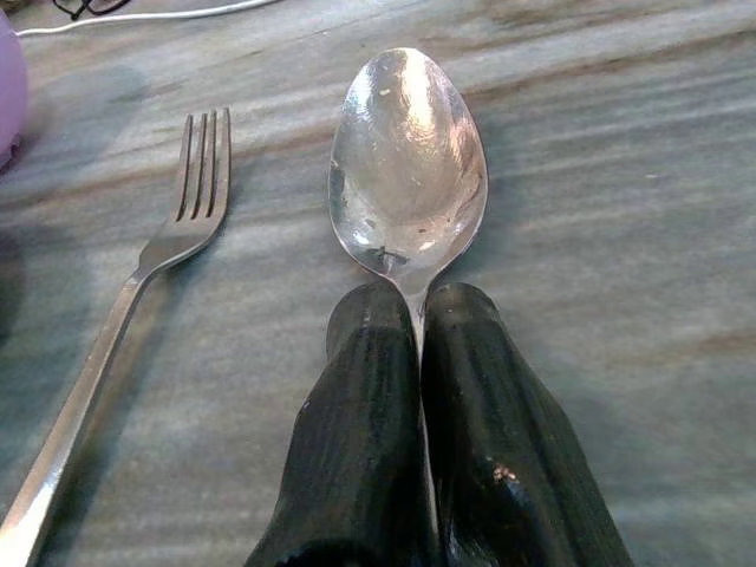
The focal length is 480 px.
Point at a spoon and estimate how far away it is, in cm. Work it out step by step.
Pixel: (408, 165)
Endpoints: (329, 193), (484, 205)
Size in the image = √((484 − 329)² + (205 − 193)²) = 155 px
Real size ≈ 4.4 cm
Depth = focal length × real size ÷ size in the image = 480 × 4.4 ÷ 155 = 13.6 cm
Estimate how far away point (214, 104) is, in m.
0.212
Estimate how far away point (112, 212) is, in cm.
17.6
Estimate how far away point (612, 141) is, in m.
0.131
